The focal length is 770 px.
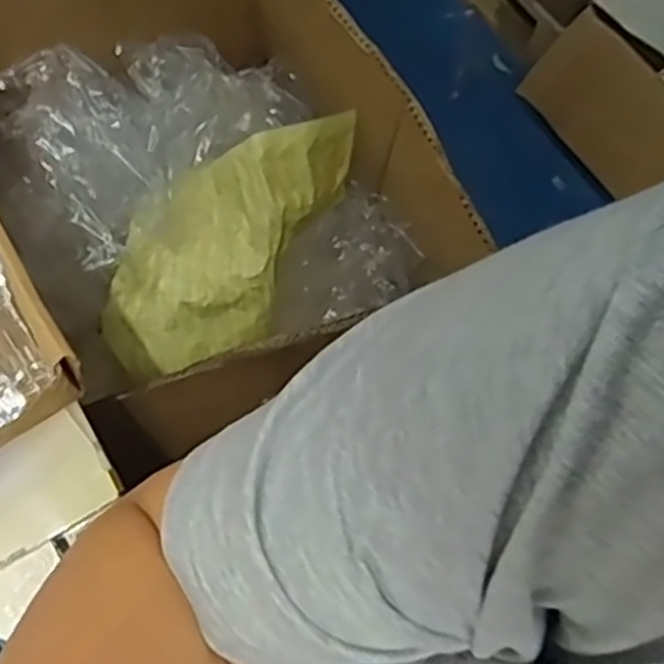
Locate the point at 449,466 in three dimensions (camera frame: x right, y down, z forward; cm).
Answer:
(2.8, 3.4, 21.1)

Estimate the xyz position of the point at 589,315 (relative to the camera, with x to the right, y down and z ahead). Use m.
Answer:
(0.055, -0.005, 0.181)

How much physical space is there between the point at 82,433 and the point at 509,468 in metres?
0.277

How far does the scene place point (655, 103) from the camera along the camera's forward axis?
1154 millimetres

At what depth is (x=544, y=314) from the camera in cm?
19.4

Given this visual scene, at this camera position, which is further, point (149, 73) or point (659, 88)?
point (659, 88)

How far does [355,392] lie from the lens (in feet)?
0.804

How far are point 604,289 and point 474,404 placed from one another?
0.043m

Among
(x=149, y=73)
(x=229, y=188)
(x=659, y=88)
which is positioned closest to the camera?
(x=229, y=188)

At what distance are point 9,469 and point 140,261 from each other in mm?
297

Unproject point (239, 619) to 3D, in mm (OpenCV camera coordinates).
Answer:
(-34, 98, 278)

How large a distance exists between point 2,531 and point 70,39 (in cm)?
50.6

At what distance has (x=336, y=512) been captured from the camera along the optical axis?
0.794 feet

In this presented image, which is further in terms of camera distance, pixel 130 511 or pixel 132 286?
pixel 132 286

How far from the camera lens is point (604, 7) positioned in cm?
116.4

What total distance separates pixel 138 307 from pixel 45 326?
275mm

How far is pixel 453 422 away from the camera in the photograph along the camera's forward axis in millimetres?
208

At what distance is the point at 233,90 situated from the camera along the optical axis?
734 millimetres

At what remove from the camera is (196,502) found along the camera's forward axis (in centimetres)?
29.3

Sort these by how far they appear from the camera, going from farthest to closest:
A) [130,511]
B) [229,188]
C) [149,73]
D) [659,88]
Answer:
1. [659,88]
2. [149,73]
3. [229,188]
4. [130,511]

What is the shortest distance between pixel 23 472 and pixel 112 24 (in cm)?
49.3

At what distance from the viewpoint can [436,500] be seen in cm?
21.4
